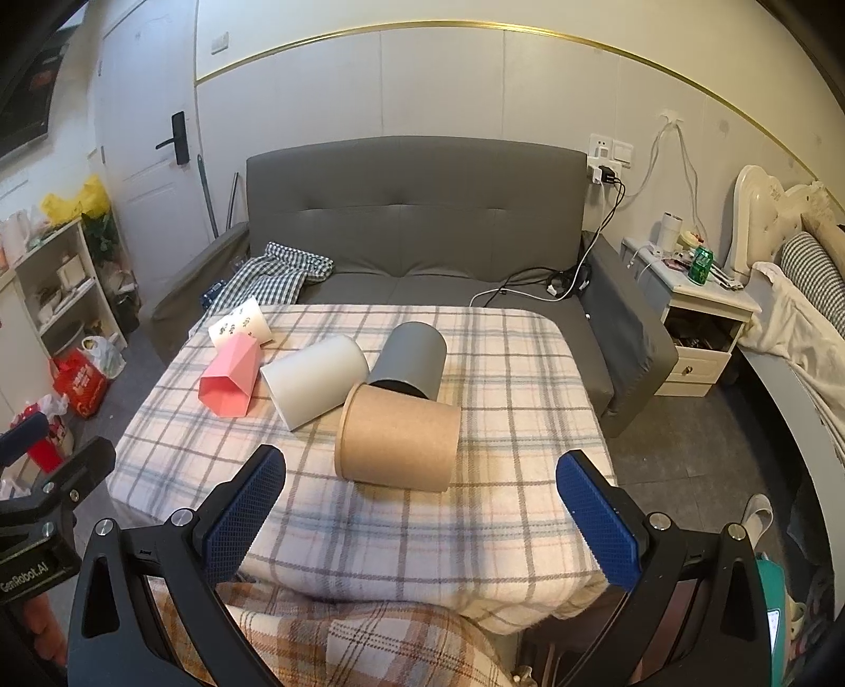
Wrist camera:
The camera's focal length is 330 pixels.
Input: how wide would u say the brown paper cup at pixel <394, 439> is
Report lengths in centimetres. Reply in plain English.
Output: The estimated width of the brown paper cup at pixel <394, 439> is 8.8 cm.
